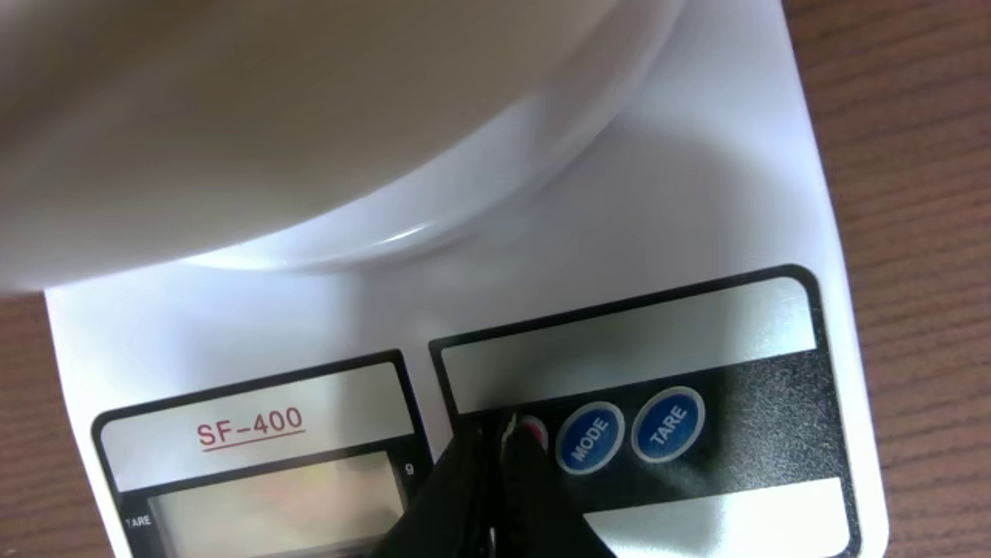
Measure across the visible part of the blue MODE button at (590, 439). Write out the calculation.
Actual size ≈ 1.1 cm
Opposite edges: (569, 417), (610, 459)
Apparent size = √((610 - 569)² + (459 - 417)²) = 59 px
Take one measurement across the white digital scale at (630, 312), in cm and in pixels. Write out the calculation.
Actual size ≈ 15.0 cm
Opposite edges: (67, 402), (843, 268)
Apparent size = √((843 - 67)² + (402 - 268)²) = 787 px
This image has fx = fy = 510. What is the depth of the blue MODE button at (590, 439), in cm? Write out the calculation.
Distance = focal length · actual size / apparent size = 510 · 1.1 / 59 = 9.5 cm
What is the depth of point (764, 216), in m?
0.084
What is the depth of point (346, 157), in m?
0.092
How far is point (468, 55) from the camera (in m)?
0.089
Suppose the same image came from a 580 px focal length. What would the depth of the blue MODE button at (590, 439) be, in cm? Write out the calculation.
Distance = focal length · actual size / apparent size = 580 · 1.1 / 59 = 10.8 cm
